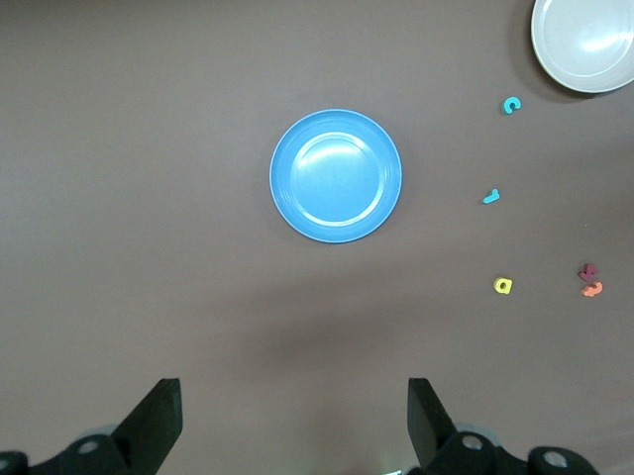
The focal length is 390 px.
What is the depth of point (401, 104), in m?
0.581
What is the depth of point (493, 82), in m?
0.579
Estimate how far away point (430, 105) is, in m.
0.582
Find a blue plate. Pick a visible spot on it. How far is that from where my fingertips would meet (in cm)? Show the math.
Where the fingertips would meet: at (296, 386), depth ≈ 16.4 cm
Blue plate: at (335, 163), depth ≈ 58.6 cm
Ahead = object depth − fingertip depth = 58.6 − 16.4 = 42.2 cm
Right of the fingertips ≈ 3.4 cm
Down from the fingertips ≈ -18.1 cm
Distance = √(ahead² + right² + down²) = √(42.2² + 3.4² + (-18.1)²) = 46.0 cm
